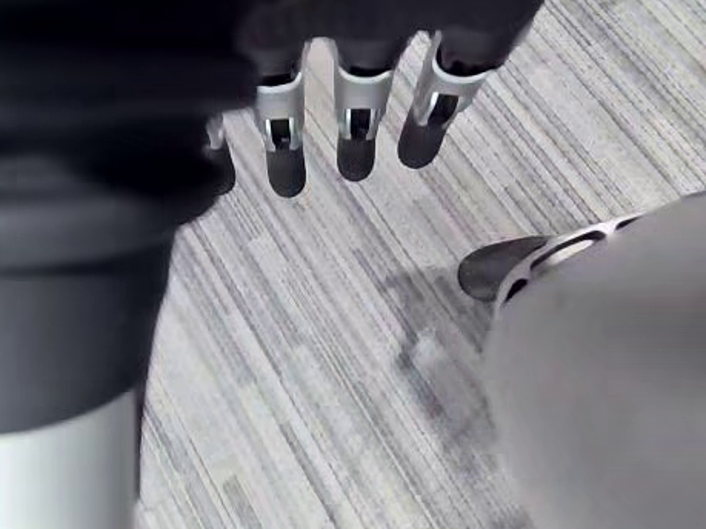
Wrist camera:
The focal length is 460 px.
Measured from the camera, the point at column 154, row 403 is 72.1cm away.
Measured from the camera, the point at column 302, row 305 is 67.5cm away.
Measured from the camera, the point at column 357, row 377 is 64.1cm away.
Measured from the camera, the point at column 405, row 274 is 64.3cm away.
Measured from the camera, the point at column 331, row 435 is 64.0cm away.
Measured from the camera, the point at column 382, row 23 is 7.4cm away.
